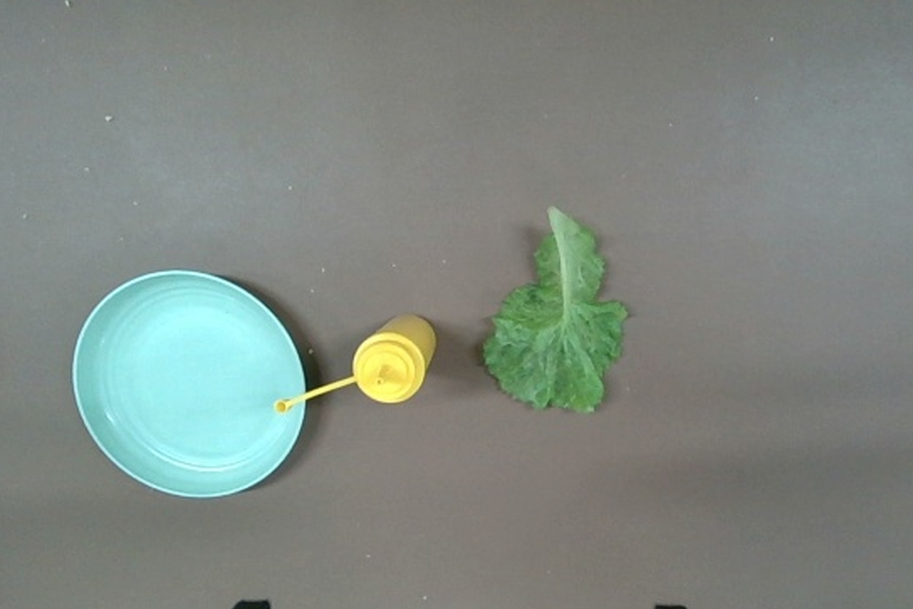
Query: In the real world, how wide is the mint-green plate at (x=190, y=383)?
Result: 0.200 meters
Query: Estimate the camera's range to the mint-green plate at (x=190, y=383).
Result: 0.571 meters
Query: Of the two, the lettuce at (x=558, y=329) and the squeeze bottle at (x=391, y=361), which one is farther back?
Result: the lettuce
